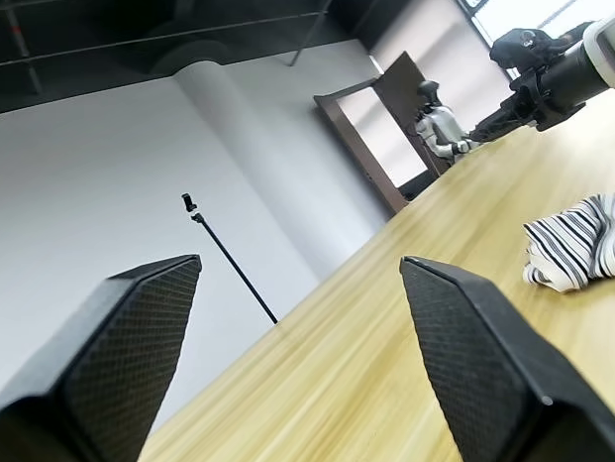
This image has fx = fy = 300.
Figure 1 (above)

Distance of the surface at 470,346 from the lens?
6.0 centimetres
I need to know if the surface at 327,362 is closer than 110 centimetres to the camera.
yes
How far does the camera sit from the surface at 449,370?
6.8 centimetres
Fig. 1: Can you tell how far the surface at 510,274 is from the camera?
42.1 centimetres
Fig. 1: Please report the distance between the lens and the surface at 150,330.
7.0 centimetres
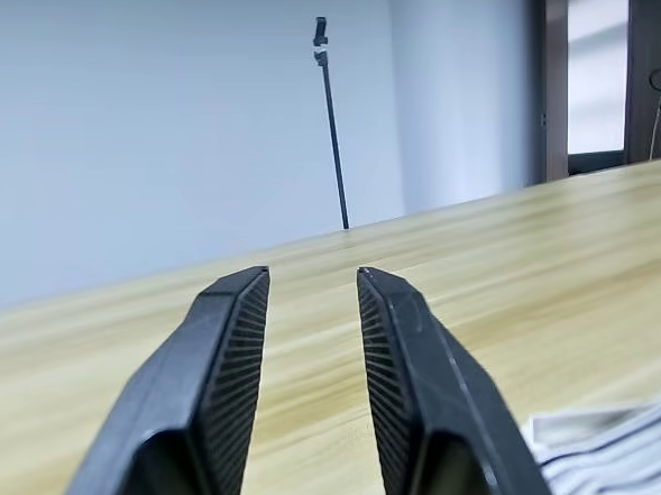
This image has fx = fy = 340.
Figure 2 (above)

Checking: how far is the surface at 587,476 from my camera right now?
19.0 centimetres
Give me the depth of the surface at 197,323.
6.6 centimetres
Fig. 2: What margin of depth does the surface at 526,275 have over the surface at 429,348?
39.3 centimetres
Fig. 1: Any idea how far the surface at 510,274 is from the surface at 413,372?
20.2 centimetres
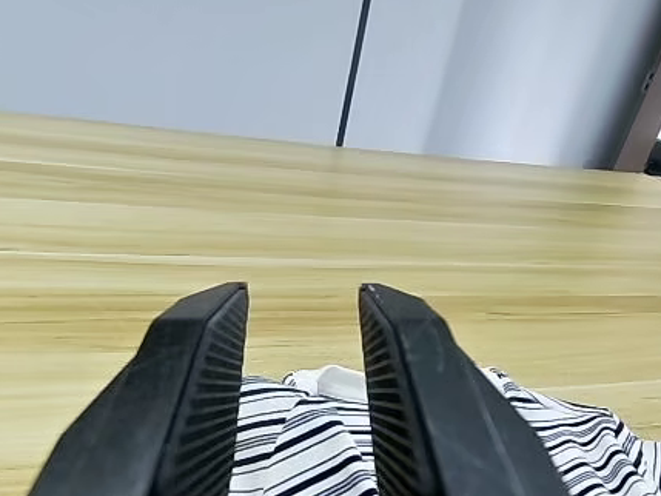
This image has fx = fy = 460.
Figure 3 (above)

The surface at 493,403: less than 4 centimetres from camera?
no
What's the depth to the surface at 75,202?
49.8 centimetres
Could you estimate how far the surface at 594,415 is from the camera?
32.4 centimetres
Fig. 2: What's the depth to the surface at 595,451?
20.2 centimetres
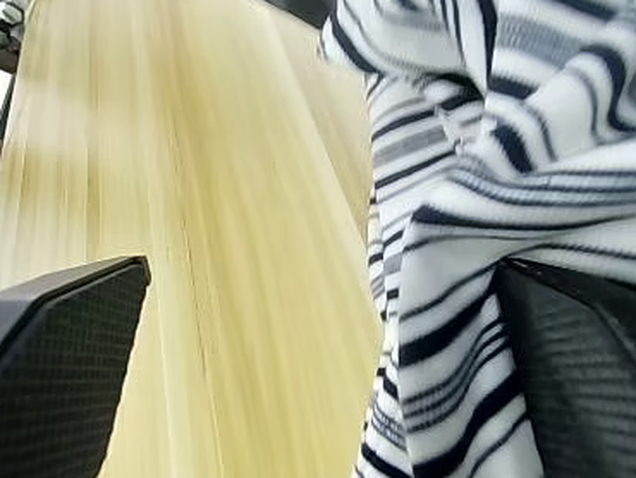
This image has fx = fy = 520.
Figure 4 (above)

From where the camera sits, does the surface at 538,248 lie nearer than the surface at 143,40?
yes
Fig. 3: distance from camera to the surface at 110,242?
43.4 centimetres
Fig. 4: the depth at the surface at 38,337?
6.6 centimetres
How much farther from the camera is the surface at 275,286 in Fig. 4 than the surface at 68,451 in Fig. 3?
17.3 centimetres
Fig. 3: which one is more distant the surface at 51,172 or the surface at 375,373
the surface at 51,172
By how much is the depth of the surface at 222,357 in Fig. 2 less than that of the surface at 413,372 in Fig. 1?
29.9 centimetres
